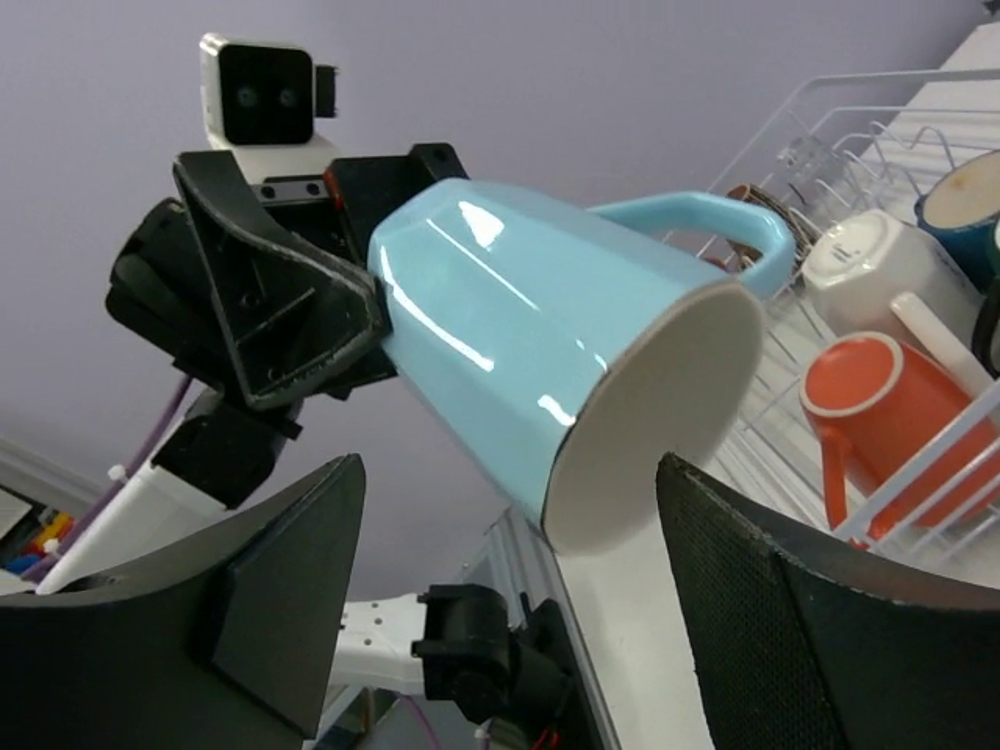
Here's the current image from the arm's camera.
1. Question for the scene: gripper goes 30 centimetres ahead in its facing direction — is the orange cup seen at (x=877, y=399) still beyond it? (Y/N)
N.
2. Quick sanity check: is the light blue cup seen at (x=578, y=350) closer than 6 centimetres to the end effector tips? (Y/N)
Y.
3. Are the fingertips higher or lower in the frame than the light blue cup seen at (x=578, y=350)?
In the frame, the fingertips appear lower than the light blue cup seen at (x=578, y=350).
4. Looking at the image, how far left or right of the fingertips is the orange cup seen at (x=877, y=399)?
19 centimetres to the right to line up with the orange cup seen at (x=877, y=399).
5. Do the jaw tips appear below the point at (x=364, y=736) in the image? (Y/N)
N.
